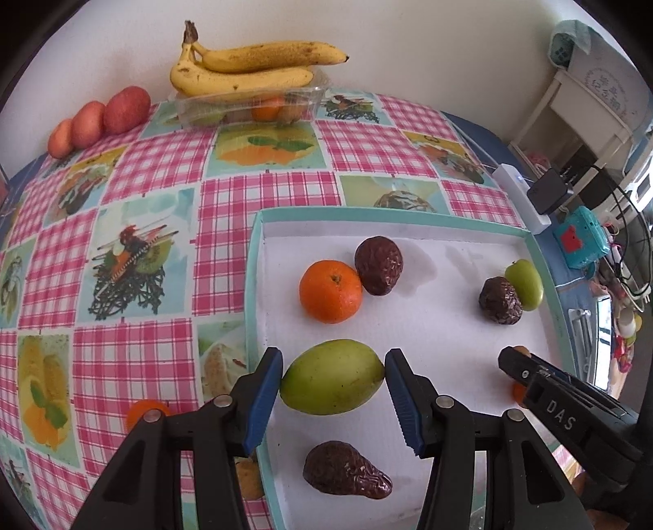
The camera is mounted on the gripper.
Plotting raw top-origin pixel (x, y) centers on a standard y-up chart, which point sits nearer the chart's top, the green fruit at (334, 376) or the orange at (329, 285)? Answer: the green fruit
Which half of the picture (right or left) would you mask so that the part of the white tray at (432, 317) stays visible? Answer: left
